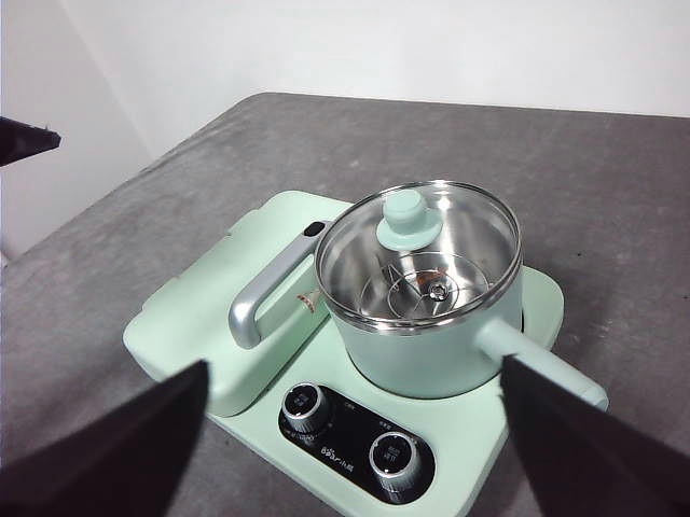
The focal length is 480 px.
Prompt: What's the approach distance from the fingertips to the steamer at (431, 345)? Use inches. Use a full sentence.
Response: The steamer at (431, 345) lies ahead of the gripper tips, along the gripper axis, by 6.9 in.

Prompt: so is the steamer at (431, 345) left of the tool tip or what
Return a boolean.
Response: false

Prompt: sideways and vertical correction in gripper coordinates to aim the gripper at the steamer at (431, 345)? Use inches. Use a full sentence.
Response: Aligning the claw with the steamer at (431, 345) in the end effector's frame takes 2.0 in to the right and 3.9 in down.

